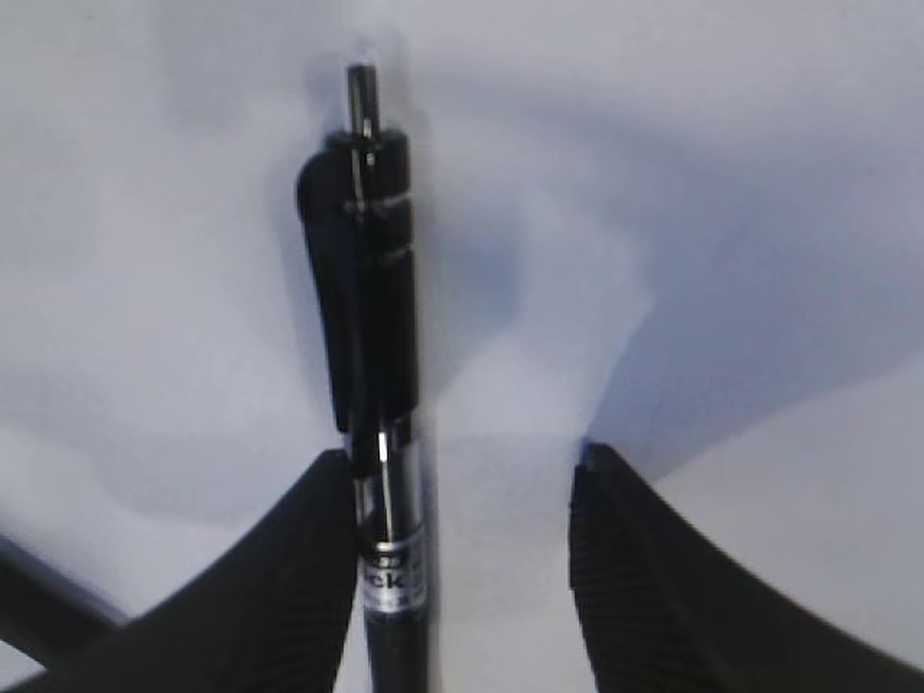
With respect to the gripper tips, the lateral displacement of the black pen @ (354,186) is 0.014 metres to the left.
